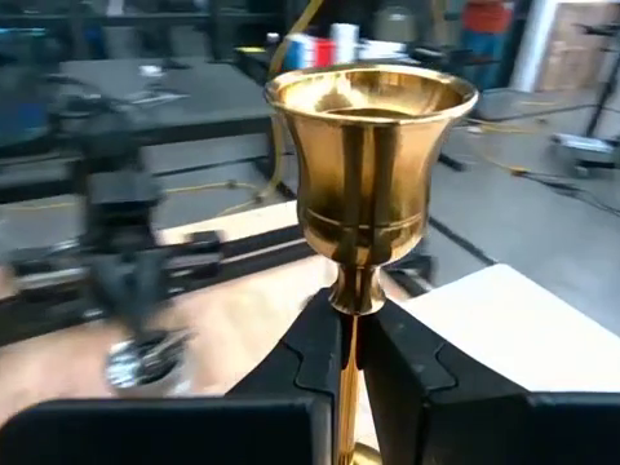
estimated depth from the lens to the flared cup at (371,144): 70 mm
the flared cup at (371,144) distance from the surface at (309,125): 11 mm
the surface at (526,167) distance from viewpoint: 3301 mm
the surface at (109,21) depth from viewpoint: 2767 mm
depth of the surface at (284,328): 570 mm
